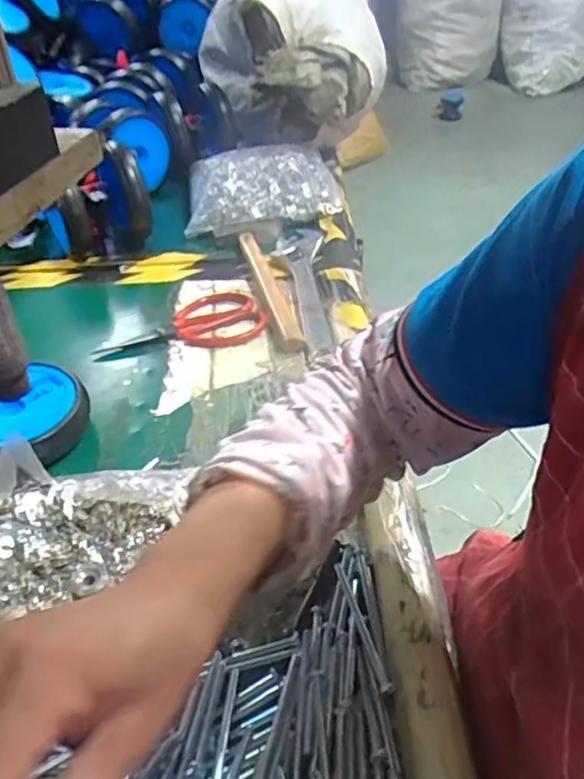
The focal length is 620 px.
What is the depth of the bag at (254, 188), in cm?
94.4
